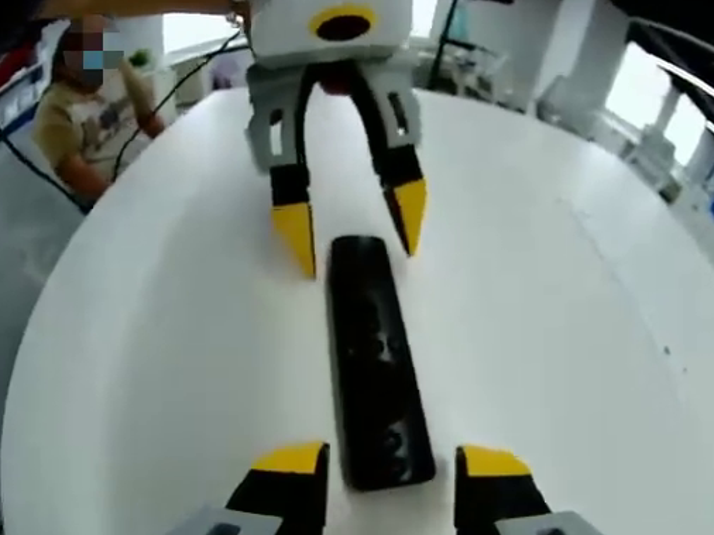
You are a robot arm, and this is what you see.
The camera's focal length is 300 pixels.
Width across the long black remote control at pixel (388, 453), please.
Roughly 4 cm

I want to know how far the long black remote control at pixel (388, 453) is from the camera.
Roughly 12 cm

